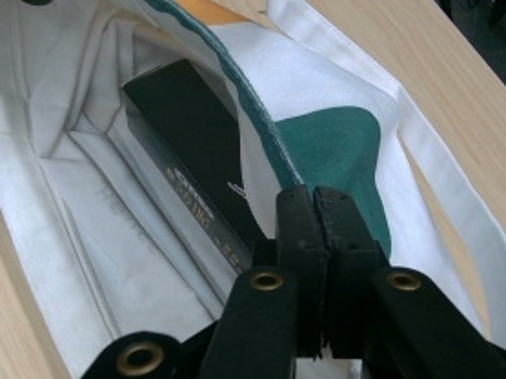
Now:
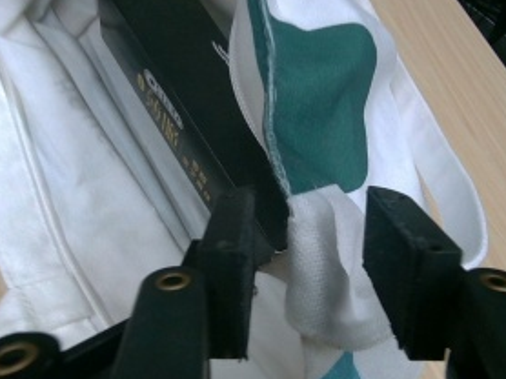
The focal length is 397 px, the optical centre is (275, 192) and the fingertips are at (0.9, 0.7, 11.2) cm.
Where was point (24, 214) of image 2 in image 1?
[84, 317]
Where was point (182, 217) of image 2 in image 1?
[219, 292]
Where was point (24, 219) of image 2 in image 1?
[85, 322]
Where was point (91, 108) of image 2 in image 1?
[130, 208]
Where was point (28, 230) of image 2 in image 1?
[89, 332]
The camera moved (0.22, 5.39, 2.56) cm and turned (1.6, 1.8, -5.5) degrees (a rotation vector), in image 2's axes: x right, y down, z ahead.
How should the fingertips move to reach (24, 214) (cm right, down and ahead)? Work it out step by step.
In image 1: (84, 317)
Lens distortion: small
With the camera's turn undone = (84, 317) rotated by (-1.6, -1.8, 5.5) degrees = (55, 311)
Shift in y = 311 - 214 = 97 px
Pixels from centre = 311 - 192 = 119 px
Depth = (focal length * move down - pixels from centre * move ahead) / shift = (397 * 5.39 - 119 * 2.56) / 97 = (2139.83 - 304.64) / 97 = 1835.19 / 97 = 18.9 cm
Right of the camera = (x - centre x) * depth / focal length = (24 - 275) * 18.9 / 397 = -11.9 cm
Down from the camera = (y - centre y) * depth / focal length = (214 - 192) * 18.9 / 397 = 1.0 cm
From the fingertips = (right, down, depth) - fingertips = (-11.9, 1.0, 18.9) - (0.9, 0.7, 11.2) = (-12.8, 0.3, 7.7) cm
If I closed now, would that point be between the fingertips? no
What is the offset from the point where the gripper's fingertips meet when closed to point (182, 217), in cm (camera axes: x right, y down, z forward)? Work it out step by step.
In image 1: (219, 292)
Lens distortion: small
With the camera's turn undone = (219, 292) rotated by (-1.6, -1.8, 5.5) degrees = (196, 298)
Shift in y = 298 - 217 = 81 px
Pixels from centre = 298 - 192 = 106 px
Depth = (focal length * move down - pixels from centre * move ahead) / shift = (397 * 5.39 - 106 * 2.56) / 81 = (2139.83 - 271.36) / 81 = 1868.47 / 81 = 23.1 cm
Right of the camera = (x - centre x) * depth / focal length = (182 - 275) * 23.1 / 397 = -5.4 cm
Down from the camera = (y - centre y) * depth / focal length = (217 - 192) * 23.1 / 397 = 1.5 cm
From the fingertips = (right, down, depth) - fingertips = (-5.4, 1.5, 23.1) - (0.9, 0.7, 11.2) = (-6.3, 0.8, 11.9) cm
If I closed now, would that point be between the fingertips? no
